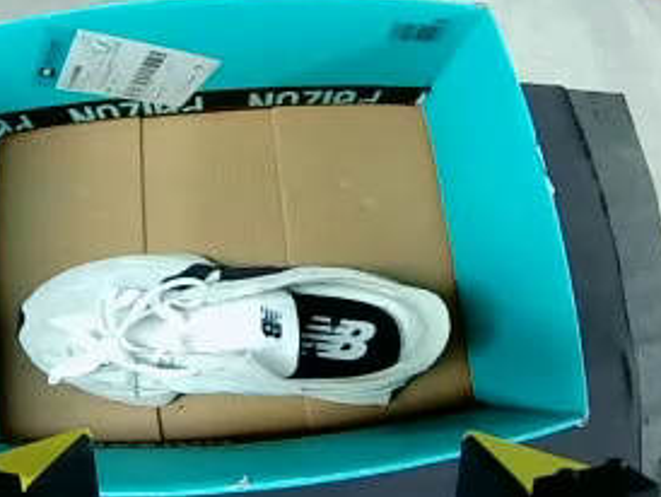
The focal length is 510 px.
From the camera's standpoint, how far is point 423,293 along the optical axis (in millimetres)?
306

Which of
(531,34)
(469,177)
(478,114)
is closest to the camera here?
(478,114)

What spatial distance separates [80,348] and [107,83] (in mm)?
199

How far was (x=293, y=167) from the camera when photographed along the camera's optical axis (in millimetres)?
422

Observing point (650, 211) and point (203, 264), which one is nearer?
point (203, 264)

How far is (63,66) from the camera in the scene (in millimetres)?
309

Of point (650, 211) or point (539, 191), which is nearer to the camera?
point (539, 191)

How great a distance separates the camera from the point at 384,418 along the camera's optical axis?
15.00 inches

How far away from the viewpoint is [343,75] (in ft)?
1.295

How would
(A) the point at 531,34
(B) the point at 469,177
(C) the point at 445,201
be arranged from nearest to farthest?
1. (B) the point at 469,177
2. (C) the point at 445,201
3. (A) the point at 531,34

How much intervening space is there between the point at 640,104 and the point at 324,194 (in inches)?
66.61

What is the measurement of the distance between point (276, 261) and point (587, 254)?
12.20 inches

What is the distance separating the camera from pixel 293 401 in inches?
14.72

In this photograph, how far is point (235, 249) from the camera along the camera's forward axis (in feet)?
1.306

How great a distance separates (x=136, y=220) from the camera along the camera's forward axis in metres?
0.389

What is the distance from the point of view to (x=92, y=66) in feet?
1.045

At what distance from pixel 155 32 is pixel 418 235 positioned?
10.31 inches

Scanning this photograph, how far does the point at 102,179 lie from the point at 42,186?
5.5 centimetres

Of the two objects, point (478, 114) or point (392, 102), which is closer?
point (478, 114)

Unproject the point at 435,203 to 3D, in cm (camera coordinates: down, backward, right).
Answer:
(-3.9, -43.6, 9.2)

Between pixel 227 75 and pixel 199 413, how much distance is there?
26.0 cm

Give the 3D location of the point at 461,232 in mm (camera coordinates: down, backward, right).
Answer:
(-13, -404, 107)

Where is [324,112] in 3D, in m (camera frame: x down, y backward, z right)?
(-0.121, -0.439, -0.004)
